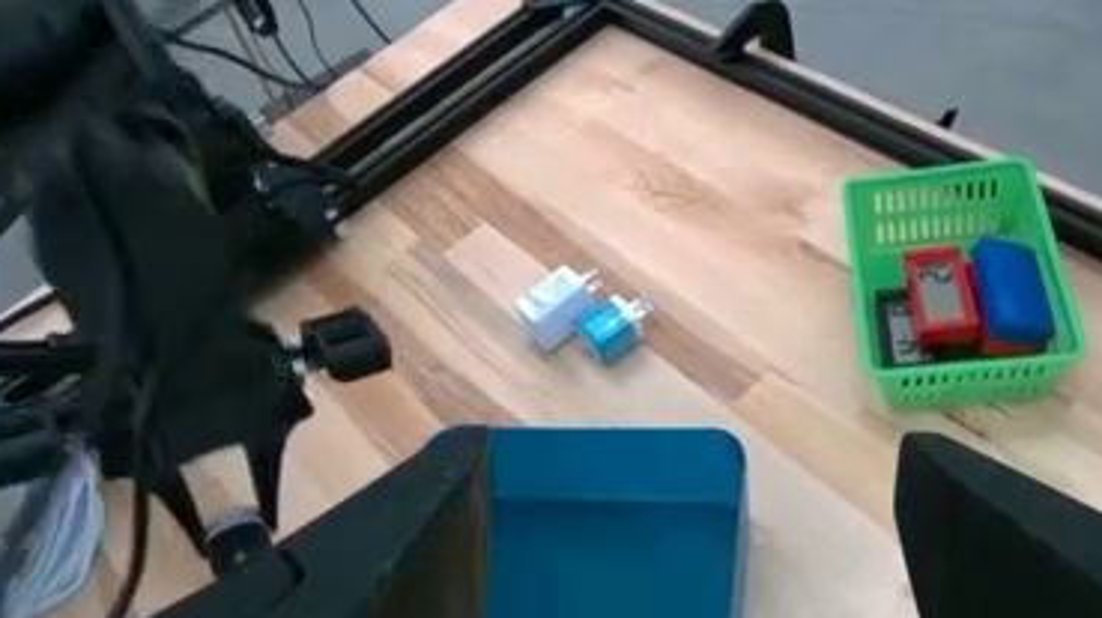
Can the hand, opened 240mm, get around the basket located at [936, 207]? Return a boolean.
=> True
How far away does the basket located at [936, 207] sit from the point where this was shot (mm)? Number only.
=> 621
